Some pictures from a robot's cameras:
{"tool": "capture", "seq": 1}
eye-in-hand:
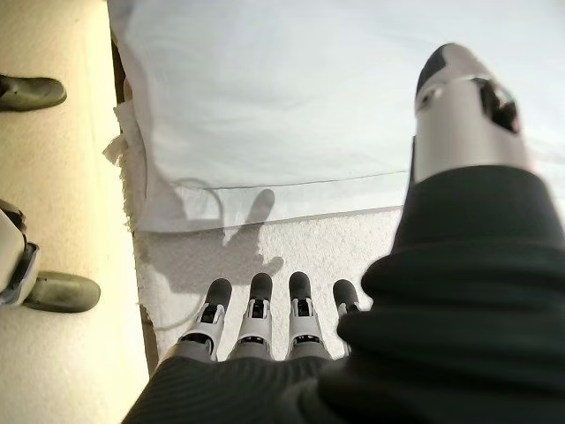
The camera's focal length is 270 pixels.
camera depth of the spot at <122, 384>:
44.1 cm
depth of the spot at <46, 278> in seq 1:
42.8 cm
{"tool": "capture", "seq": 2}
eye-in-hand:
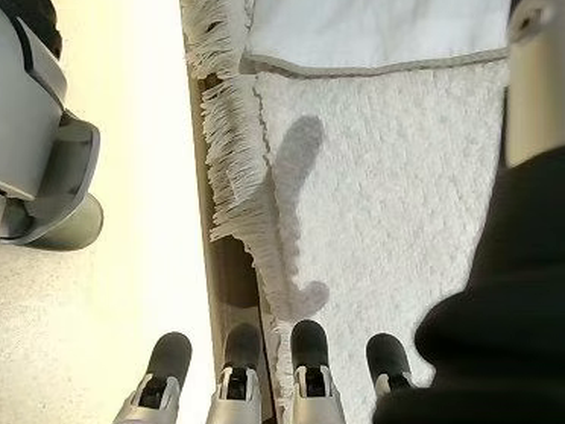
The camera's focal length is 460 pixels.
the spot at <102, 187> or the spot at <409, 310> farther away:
The spot at <102, 187>
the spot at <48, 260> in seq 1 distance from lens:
44.1 cm
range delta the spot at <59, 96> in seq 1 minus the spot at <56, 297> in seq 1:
6.5 cm
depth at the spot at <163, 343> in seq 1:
27.2 cm
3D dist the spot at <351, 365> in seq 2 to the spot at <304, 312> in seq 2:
3.4 cm
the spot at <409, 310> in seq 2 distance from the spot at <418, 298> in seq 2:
0.7 cm
